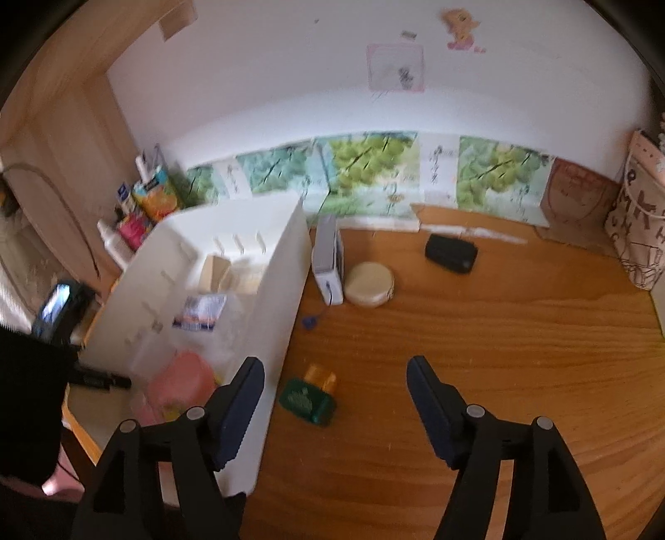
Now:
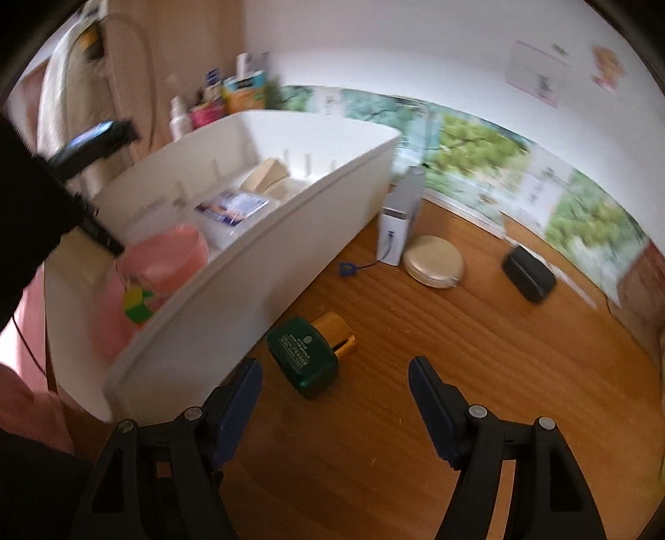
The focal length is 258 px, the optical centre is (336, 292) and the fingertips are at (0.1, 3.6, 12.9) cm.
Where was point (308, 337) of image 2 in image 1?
[304, 388]
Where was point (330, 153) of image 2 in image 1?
[253, 228]
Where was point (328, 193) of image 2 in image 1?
[274, 273]
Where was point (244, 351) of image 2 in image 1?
[267, 417]
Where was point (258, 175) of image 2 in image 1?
[207, 276]
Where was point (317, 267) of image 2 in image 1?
[288, 331]
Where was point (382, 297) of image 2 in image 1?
[343, 332]
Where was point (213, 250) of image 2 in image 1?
[209, 356]
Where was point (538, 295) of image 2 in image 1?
[464, 267]
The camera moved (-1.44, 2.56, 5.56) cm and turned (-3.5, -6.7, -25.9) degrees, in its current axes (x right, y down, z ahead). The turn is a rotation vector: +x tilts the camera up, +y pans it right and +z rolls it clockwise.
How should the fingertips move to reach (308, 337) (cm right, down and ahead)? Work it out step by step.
In image 1: (304, 388)
Lens distortion: too large to triangulate
Estimated depth: about 13.4 cm
Right of the camera = (x - centre x) * depth / focal length = (308 - 336) * 13.4 / 258 = -1.5 cm
Down from the camera = (y - centre y) * depth / focal length = (337 - 292) * 13.4 / 258 = 2.3 cm
Offset = (right, down, depth) - fingertips = (-1.5, 2.3, 13.4) - (0.1, 3.6, 12.9) = (-1.6, -1.3, 0.5) cm
Between the fingers? maybe
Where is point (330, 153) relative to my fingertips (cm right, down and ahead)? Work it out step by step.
In image 1: (253, 228)
Lens distortion: too large to triangulate
Estimated depth: about 26.5 cm
Right of the camera: about -0.7 cm
Down from the camera: about -16.0 cm
Offset = (right, down, depth) - fingertips = (-0.7, -16.0, 26.5) - (0.1, 3.6, 12.9) = (-0.8, -19.6, 13.6) cm
Between the fingers? no
